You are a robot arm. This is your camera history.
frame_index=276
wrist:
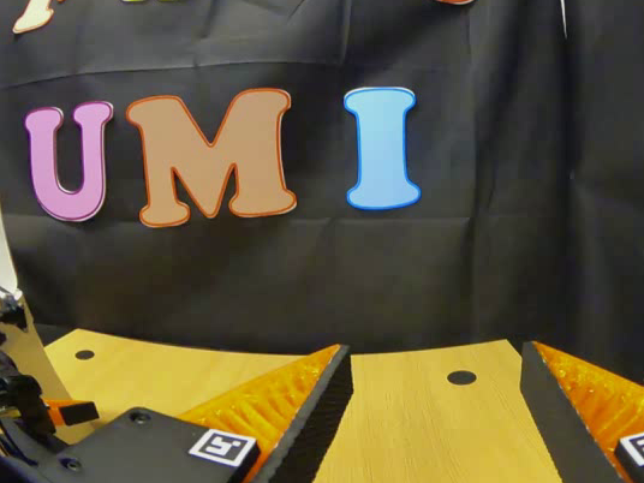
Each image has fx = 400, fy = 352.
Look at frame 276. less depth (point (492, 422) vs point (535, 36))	Point (492, 422)
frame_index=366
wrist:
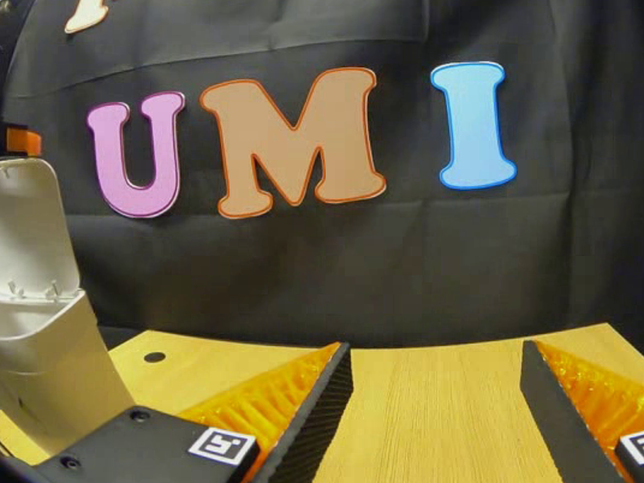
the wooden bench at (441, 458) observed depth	16in
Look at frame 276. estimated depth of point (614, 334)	28in
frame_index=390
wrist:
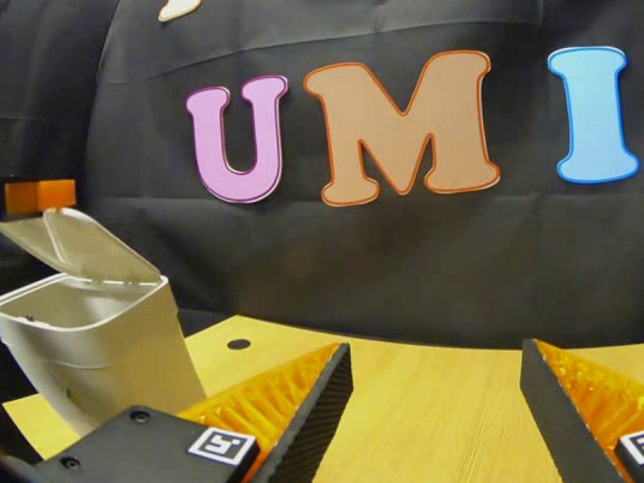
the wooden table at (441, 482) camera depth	14in
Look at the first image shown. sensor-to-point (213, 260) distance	34in
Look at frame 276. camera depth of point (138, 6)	30in
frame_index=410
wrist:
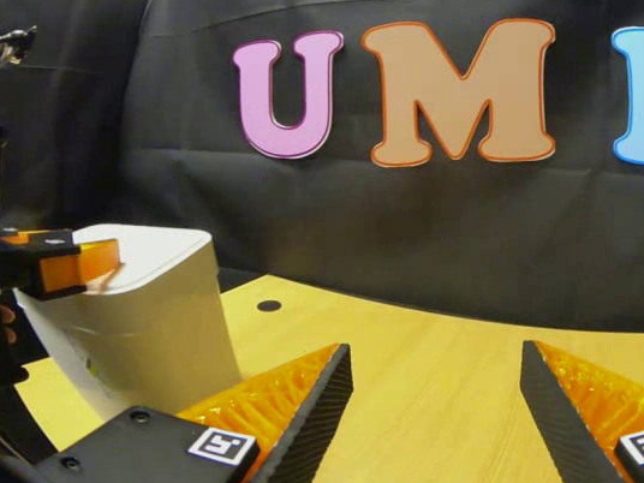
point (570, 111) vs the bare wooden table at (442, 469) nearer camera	The bare wooden table at (442, 469)
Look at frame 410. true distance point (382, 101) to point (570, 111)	14in
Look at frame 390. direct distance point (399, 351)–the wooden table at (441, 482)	15in
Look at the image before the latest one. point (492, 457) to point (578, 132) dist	24in
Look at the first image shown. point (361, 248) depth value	34in
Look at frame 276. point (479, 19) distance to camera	29in
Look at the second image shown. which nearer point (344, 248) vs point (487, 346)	Point (487, 346)
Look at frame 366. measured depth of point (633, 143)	25in
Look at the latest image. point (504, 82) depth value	24in
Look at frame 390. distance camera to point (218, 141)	36in
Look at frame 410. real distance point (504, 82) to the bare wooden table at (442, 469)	27in
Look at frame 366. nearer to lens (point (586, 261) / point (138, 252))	Point (586, 261)
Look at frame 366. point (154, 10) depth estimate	32in
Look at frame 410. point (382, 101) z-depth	29in
